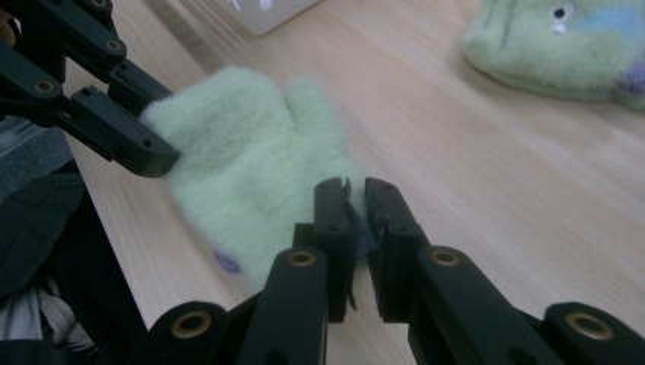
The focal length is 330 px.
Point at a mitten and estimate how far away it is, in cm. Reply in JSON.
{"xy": [251, 160], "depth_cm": 11.9}
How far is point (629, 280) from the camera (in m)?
0.13
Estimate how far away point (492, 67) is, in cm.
16.8
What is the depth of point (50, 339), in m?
0.25
